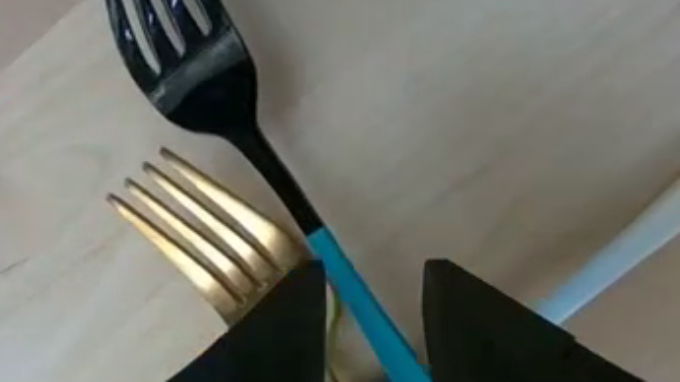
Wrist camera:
Question: Q: in the tool frame, how should the end effector translate to align with the blue handle? (Unit: cm)
Answer: 0.5 centimetres to the right and 1.9 centimetres down

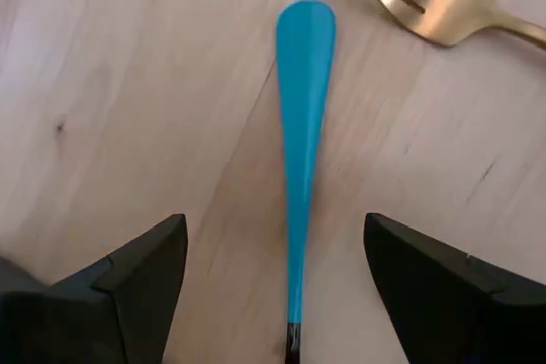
Question: Q: in the tool frame, how should the end effector translate to align with the fork? (Unit: cm)
Answer: 5.5 centimetres to the right and 6.7 centimetres up

